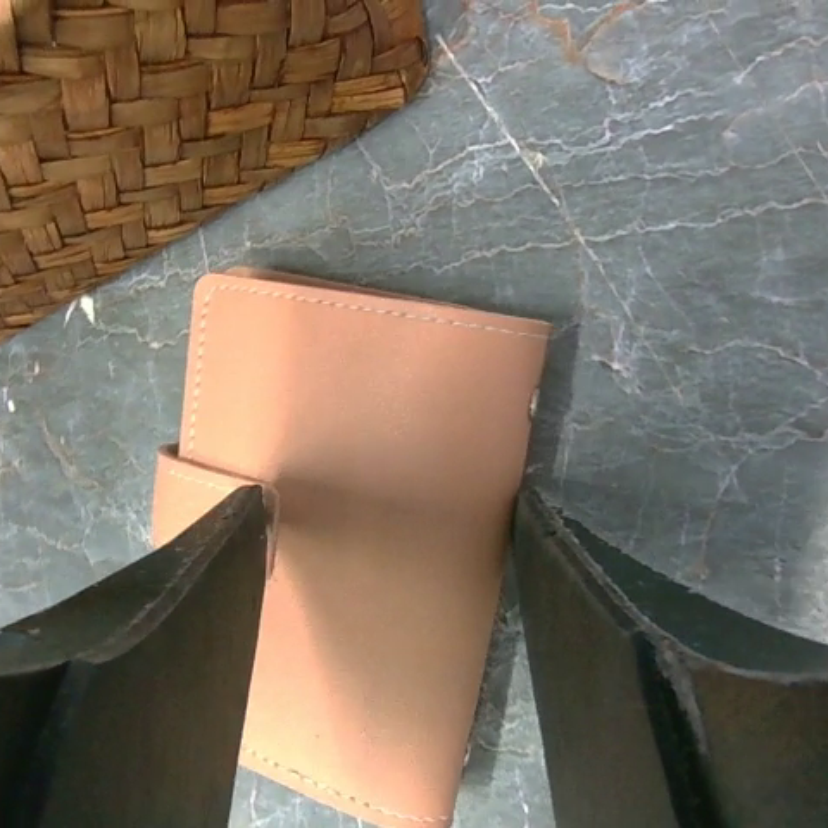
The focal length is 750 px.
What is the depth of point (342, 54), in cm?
14.0
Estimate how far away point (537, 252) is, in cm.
15.0
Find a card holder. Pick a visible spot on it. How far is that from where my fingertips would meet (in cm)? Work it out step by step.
Where the fingertips would meet: pixel (390, 500), depth ≈ 15.0 cm
Card holder: pixel (370, 397), depth ≈ 14.2 cm
Forward = object depth − fingertip depth = 14.2 − 15.0 = -0.8 cm
Right of the fingertips ≈ -0.4 cm
Down from the fingertips ≈ -2.0 cm
Distance = √(forward² + right² + down²) = √((-0.8)² + (-0.4)² + (-2.0)²) = 2.2 cm
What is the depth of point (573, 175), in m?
0.147
